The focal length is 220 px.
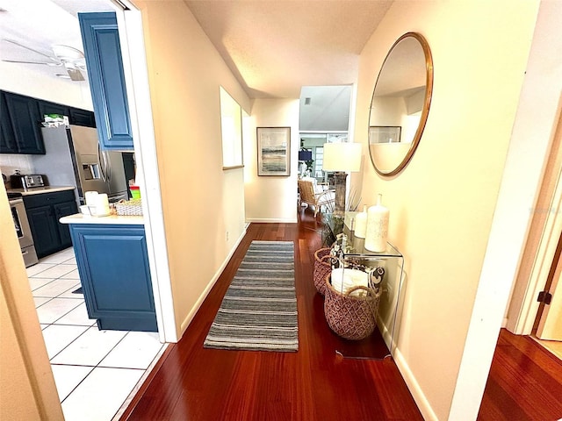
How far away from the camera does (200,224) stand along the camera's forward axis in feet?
6.68

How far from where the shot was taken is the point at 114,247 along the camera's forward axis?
61.9 inches

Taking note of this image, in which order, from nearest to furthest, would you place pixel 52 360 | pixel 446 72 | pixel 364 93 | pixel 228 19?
pixel 446 72 < pixel 52 360 < pixel 228 19 < pixel 364 93

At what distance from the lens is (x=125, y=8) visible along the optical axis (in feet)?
3.90

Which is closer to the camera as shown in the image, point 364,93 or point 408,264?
point 408,264

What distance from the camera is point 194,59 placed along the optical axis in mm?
1837

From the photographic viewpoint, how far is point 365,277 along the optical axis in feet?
5.43

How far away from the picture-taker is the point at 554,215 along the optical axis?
1.47 metres

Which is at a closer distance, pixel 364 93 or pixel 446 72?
pixel 446 72

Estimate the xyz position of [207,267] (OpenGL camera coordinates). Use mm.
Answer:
(-728, -563, -2201)

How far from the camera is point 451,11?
1.02 m

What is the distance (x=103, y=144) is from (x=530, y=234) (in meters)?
3.05

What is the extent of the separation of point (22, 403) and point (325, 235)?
222 centimetres

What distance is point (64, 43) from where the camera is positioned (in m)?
2.52

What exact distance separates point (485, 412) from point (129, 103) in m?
2.59

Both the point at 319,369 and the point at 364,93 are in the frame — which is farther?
the point at 364,93

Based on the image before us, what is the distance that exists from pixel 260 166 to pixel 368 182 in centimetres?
277

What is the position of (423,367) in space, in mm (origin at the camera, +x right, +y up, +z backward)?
(749, -827, -1163)

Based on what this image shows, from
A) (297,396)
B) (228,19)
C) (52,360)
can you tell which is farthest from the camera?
(228,19)

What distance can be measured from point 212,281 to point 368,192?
1.81 metres

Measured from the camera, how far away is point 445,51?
1059mm

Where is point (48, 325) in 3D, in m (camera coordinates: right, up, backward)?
(-1.86, -0.93, -1.78)

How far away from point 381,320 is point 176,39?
2582 millimetres
